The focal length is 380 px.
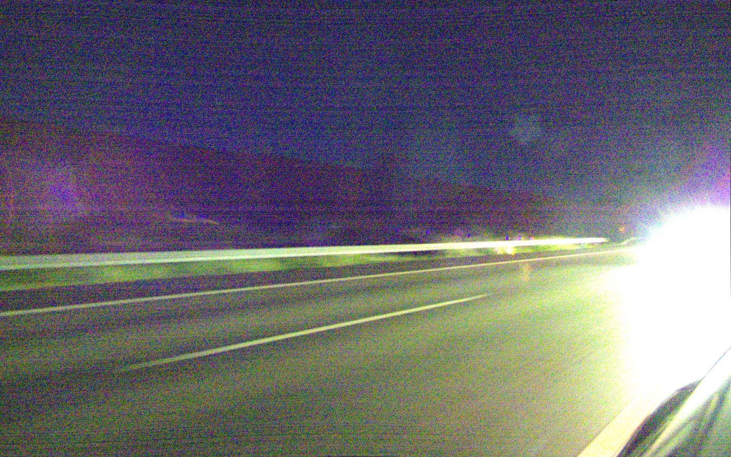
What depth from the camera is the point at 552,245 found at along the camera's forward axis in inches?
1063

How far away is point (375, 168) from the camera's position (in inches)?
821

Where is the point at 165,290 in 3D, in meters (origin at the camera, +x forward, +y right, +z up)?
(8.39, -4.35, -1.43)

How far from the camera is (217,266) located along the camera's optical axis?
1205cm

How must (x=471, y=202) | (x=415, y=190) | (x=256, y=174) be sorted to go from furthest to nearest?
(x=471, y=202) → (x=415, y=190) → (x=256, y=174)

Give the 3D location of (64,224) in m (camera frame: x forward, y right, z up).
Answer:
(13.50, -10.59, 0.00)

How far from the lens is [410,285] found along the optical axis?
962 cm

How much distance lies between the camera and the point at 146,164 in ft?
50.3

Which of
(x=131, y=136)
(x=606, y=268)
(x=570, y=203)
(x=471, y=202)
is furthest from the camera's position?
(x=570, y=203)

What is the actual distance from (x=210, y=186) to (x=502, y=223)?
25146mm

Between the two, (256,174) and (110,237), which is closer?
(110,237)

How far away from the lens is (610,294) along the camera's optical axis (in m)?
8.33

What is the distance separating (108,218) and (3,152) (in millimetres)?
3605

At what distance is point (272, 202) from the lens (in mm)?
18941

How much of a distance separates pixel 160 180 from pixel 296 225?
652 centimetres

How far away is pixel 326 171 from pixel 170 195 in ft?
26.8

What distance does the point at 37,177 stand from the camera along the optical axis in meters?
13.2

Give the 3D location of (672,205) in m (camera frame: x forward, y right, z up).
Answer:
(73.17, 60.41, 3.58)

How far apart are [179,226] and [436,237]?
1530 cm

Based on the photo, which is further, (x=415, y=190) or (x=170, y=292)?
(x=415, y=190)

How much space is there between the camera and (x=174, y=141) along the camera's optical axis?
627 inches

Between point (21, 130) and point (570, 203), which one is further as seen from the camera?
point (570, 203)

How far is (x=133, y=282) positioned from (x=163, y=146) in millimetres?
8013
